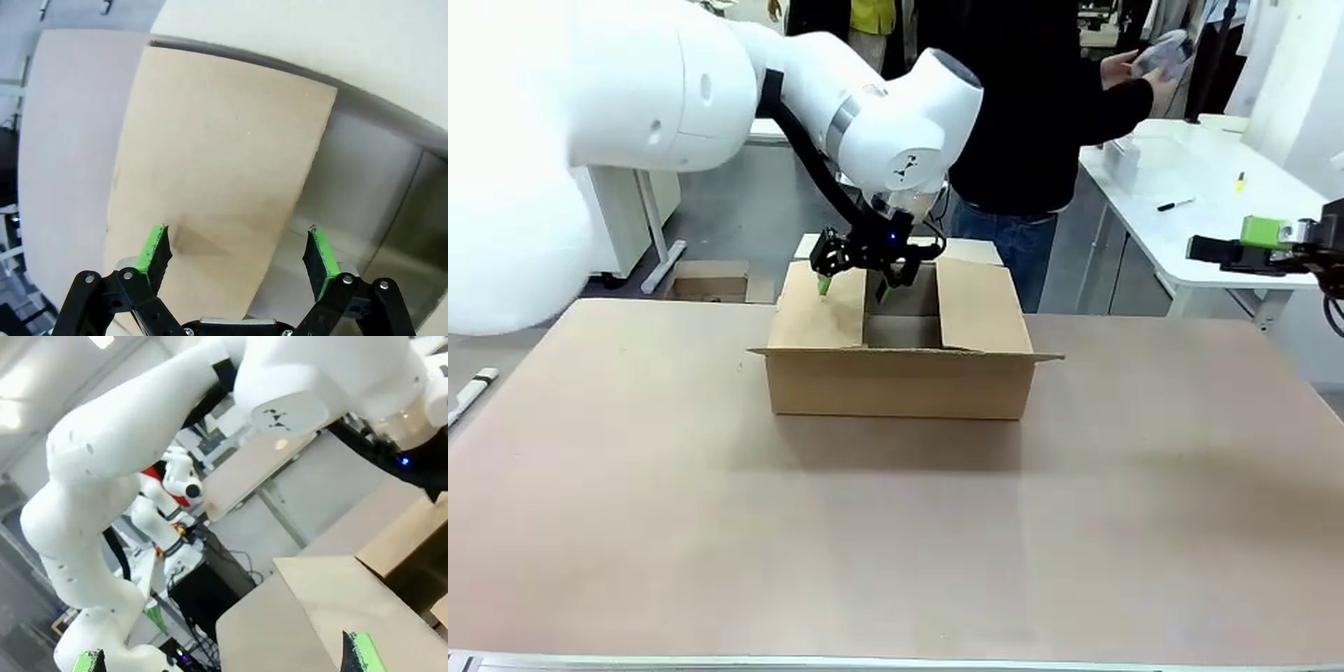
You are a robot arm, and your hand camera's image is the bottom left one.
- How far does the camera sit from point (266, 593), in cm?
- approx. 96.8cm
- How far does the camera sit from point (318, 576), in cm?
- approx. 52.5cm
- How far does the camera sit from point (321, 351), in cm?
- approx. 33.7cm
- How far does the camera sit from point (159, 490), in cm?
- approx. 214.5cm
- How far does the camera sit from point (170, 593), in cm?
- approx. 195.3cm
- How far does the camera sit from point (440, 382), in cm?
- approx. 37.0cm
